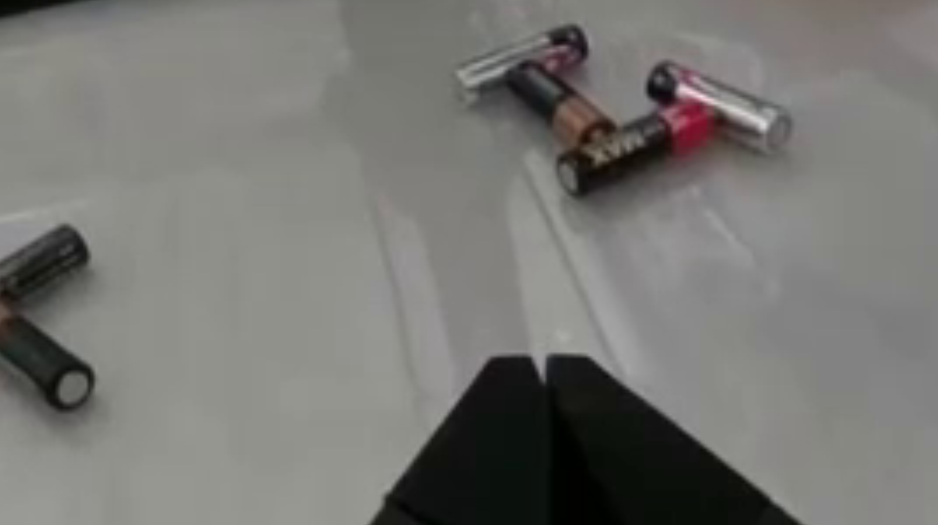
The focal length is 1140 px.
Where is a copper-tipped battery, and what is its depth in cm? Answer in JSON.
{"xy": [757, 120], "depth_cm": 33.8}
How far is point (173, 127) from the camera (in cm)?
41.0
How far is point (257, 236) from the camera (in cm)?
34.8
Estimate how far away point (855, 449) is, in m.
0.25
